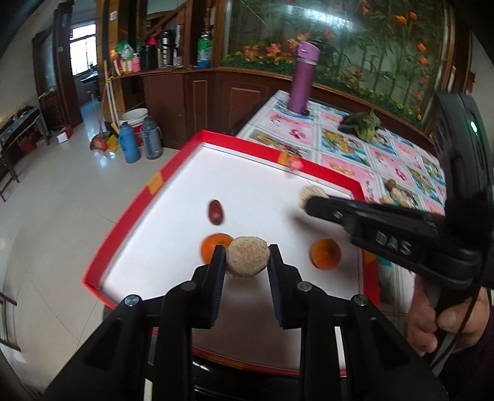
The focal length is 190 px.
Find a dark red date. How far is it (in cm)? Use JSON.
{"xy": [216, 211], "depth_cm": 19.1}
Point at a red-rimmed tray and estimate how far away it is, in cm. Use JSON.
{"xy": [133, 213], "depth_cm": 17.0}
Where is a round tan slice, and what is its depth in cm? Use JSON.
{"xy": [247, 259], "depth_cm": 10.3}
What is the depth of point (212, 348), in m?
0.118
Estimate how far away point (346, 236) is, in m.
0.209
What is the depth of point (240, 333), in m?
0.129
